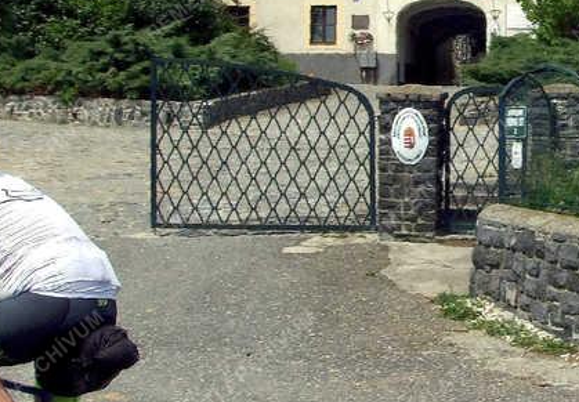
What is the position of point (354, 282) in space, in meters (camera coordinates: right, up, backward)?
(0.53, -0.66, -11.61)

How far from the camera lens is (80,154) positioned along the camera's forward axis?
72.0ft

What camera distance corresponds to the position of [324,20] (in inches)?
1814

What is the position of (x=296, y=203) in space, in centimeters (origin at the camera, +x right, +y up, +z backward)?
(7, -3, -1477)

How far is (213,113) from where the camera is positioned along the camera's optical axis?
24485 mm

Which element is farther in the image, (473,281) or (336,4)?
(336,4)

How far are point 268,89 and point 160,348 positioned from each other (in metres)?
18.1

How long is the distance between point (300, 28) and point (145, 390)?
124 ft

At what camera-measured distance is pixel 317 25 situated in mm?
46112

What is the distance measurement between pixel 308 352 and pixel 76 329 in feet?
14.3

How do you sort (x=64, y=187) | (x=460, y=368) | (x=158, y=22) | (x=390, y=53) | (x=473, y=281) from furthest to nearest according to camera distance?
(x=390, y=53) > (x=158, y=22) > (x=64, y=187) > (x=473, y=281) > (x=460, y=368)

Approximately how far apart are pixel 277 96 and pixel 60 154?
19.9ft

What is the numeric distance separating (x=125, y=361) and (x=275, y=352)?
4.35 meters

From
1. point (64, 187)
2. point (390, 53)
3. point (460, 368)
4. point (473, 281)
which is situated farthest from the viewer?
point (390, 53)

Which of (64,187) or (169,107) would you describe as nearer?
(64,187)

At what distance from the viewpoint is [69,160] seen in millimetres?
20963

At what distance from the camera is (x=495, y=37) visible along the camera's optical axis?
32709 millimetres

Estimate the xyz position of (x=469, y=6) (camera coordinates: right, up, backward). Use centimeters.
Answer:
(578, 628, -4542)

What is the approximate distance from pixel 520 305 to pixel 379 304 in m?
1.29

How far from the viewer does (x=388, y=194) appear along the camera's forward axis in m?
13.5

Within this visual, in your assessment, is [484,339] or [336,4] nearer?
[484,339]

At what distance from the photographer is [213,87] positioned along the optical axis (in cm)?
2651

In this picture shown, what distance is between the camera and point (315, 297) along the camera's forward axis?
11102 millimetres
